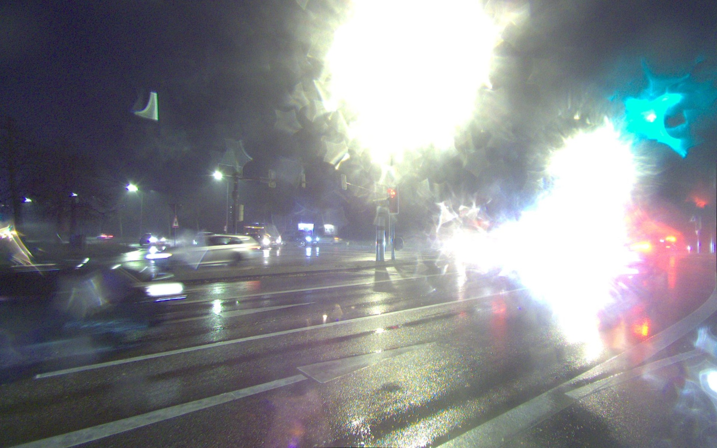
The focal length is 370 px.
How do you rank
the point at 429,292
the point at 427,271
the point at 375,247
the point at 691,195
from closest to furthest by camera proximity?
the point at 429,292, the point at 427,271, the point at 375,247, the point at 691,195

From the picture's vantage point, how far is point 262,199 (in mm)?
61600

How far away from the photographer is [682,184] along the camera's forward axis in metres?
51.0

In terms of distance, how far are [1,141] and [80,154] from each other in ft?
33.6

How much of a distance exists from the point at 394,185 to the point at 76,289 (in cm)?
1405

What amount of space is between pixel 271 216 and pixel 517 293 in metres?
55.6

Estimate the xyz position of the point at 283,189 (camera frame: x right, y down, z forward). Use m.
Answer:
(-13.23, -6.13, 62.83)

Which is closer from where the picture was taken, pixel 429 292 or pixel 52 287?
pixel 52 287

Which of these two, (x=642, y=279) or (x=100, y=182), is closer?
(x=642, y=279)

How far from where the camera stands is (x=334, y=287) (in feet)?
29.3

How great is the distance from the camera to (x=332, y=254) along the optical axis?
21074mm

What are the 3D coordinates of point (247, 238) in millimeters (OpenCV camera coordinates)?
(-5653, 562, 18168)

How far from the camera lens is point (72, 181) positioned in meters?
32.5

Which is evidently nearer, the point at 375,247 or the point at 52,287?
the point at 52,287

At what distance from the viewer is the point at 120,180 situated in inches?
1381

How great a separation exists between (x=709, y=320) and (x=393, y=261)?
35.8 feet

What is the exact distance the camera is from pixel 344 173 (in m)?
33.6

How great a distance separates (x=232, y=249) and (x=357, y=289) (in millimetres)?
9700

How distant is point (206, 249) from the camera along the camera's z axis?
15.9 m

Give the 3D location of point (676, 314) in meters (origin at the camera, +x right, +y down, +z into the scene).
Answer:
(5.50, 1.47, 6.40)

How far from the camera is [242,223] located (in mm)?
45414

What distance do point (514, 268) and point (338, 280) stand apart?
691 cm

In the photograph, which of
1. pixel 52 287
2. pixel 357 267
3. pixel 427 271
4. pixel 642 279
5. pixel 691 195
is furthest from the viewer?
pixel 691 195
